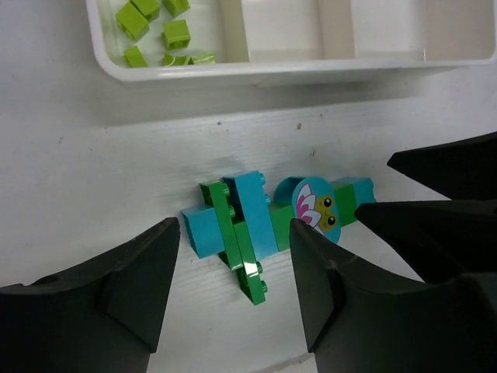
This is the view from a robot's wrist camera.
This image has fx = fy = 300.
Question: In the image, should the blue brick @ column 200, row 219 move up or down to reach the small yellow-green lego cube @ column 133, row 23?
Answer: up

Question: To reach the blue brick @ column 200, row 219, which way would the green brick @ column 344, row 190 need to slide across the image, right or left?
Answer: left

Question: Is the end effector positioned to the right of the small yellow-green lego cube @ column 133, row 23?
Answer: yes

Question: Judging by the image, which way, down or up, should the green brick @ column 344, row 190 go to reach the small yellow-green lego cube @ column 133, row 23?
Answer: up

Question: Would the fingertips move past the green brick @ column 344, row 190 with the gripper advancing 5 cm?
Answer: no

